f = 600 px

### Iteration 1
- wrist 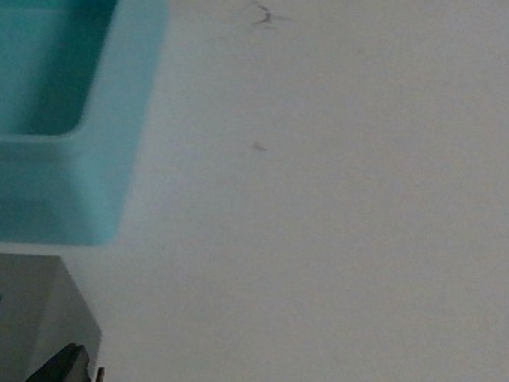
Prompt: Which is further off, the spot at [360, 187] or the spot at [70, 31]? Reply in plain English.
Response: Comparing the spot at [70, 31] and the spot at [360, 187], the more distant object is the spot at [70, 31].


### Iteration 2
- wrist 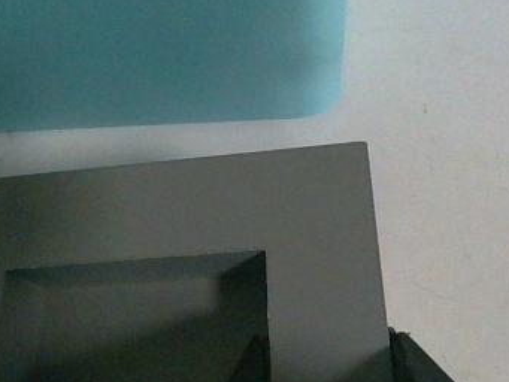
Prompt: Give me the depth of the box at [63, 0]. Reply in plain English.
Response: The box at [63, 0] sits 14.8 centimeters from the camera.

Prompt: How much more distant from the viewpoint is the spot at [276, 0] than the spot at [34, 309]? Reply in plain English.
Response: Relative to the camera, the spot at [276, 0] is deeper than the spot at [34, 309] by 3.6 centimeters.


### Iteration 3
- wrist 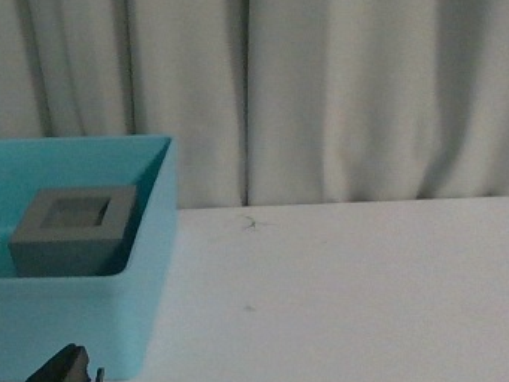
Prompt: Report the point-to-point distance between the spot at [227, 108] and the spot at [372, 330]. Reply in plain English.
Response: The segment joining the spot at [227, 108] and the spot at [372, 330] has a length of 26.5 centimeters.

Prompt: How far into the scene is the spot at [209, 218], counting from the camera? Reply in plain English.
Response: The distance from the camera to the spot at [209, 218] comes out to 65.3 centimeters.

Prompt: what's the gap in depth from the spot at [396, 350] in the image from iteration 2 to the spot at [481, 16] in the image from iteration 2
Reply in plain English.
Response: The range offset of the spot at [481, 16] in the image from iteration 2 beyond the spot at [396, 350] in the image from iteration 2 is 12.9 centimeters.

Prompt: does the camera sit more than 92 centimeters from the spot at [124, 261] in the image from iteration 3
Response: no

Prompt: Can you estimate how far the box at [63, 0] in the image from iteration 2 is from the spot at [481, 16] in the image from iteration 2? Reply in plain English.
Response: Measured point to point, the spot at [481, 16] in the image from iteration 2 and the box at [63, 0] in the image from iteration 2 are 15.0 centimeters apart.

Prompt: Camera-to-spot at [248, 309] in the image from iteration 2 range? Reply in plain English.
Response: Relative to the camera, the spot at [248, 309] in the image from iteration 2 sits at a depth of 10.9 centimeters.

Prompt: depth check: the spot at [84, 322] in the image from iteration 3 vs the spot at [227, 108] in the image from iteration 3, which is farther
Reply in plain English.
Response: Between the spot at [227, 108] in the image from iteration 3 and the spot at [84, 322] in the image from iteration 3, the one that lies farther from the camera is the spot at [227, 108] in the image from iteration 3.

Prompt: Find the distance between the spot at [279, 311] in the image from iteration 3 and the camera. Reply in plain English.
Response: From the lens, the spot at [279, 311] in the image from iteration 3 is about 51.5 centimeters away.

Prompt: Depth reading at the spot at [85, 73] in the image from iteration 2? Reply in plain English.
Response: The distance from the camera to the spot at [85, 73] in the image from iteration 2 comes out to 18.3 centimeters.

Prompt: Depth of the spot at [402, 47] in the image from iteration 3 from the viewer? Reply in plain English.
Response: The distance from the camera to the spot at [402, 47] in the image from iteration 3 is 58.3 centimeters.

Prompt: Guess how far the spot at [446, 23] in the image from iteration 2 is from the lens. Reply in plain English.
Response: Relative to the camera, the spot at [446, 23] in the image from iteration 2 sits at a depth of 22.1 centimeters.

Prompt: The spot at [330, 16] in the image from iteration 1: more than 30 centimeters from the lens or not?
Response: yes

